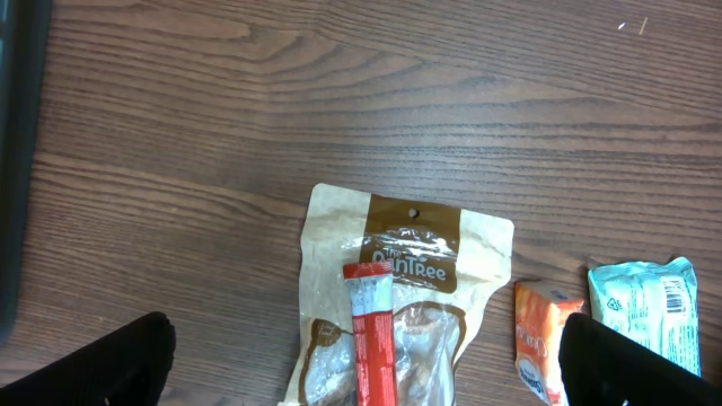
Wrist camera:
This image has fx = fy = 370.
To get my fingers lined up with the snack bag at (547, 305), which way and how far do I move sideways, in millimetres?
Probably 121 mm to the right.

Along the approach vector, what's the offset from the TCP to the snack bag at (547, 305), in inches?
It's 4.5 in.

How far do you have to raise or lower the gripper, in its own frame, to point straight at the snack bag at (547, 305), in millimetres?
Move the gripper 92 mm down.

